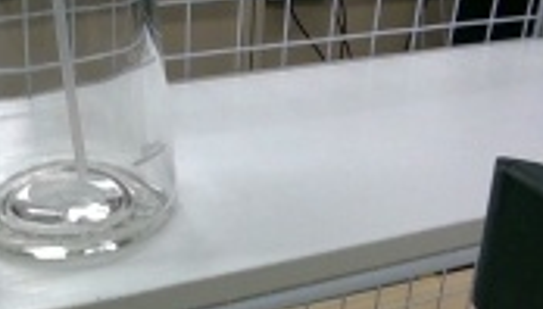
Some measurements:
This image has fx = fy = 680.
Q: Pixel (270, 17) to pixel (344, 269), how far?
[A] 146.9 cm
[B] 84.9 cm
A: [A]
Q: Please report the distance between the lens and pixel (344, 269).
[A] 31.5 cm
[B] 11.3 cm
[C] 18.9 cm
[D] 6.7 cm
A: [C]
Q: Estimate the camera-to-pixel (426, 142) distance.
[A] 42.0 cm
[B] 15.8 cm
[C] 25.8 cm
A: [C]
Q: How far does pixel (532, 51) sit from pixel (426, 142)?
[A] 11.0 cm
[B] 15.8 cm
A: [B]
